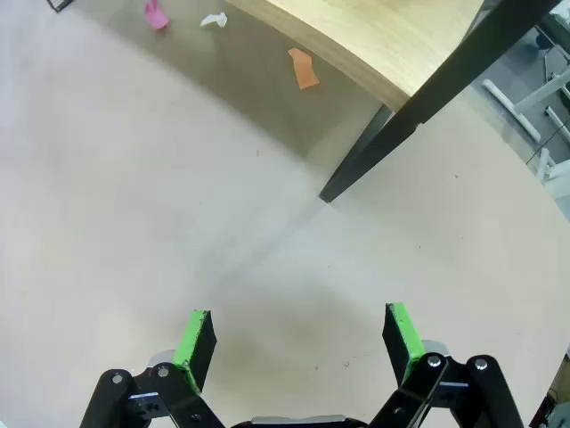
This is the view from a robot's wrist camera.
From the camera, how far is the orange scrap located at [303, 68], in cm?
28.3 cm.

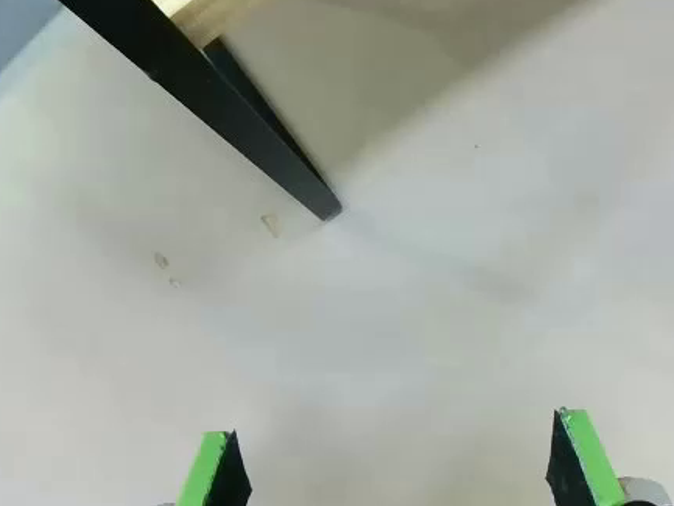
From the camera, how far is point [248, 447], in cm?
24.6 cm.

